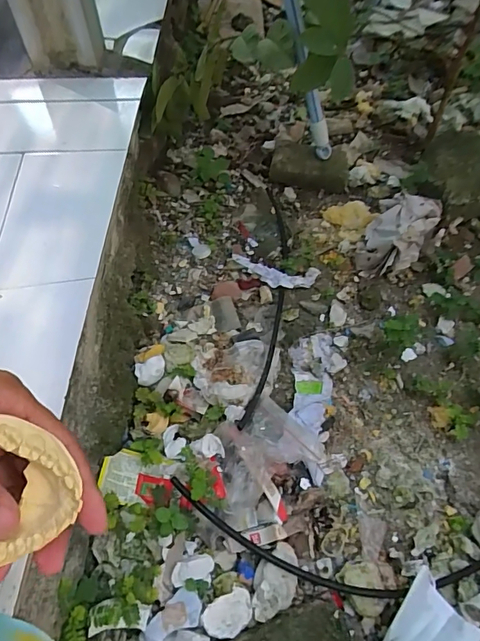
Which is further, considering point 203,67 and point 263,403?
point 203,67

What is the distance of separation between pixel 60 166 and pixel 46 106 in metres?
0.17

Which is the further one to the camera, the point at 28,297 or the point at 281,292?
the point at 281,292

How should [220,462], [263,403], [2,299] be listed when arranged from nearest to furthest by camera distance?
1. [2,299]
2. [220,462]
3. [263,403]

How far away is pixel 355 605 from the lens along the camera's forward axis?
17.81 inches

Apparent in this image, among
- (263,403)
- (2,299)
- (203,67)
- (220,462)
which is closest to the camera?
(2,299)

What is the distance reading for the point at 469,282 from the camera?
745 millimetres

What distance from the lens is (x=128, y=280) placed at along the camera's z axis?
638 mm

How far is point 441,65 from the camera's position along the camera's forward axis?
3.890ft

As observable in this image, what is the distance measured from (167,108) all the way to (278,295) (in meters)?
0.37

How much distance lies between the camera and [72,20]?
2.191 feet

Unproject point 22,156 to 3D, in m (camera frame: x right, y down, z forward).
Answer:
(-0.300, -0.227, 0.613)

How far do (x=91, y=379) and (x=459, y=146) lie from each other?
78.1 cm

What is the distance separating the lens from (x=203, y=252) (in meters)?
0.74

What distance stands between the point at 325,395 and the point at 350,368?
0.07 metres

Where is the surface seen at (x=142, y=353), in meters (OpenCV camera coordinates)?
(-0.139, 0.047, 0.630)

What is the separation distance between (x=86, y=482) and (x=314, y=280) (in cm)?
58.1

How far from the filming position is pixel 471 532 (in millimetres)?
527

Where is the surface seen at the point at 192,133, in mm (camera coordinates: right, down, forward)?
(-104, -414, 983)

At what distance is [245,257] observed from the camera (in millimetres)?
749

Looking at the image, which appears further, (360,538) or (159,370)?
(159,370)

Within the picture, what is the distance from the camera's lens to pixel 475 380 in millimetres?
646

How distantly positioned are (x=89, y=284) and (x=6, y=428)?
1.014ft
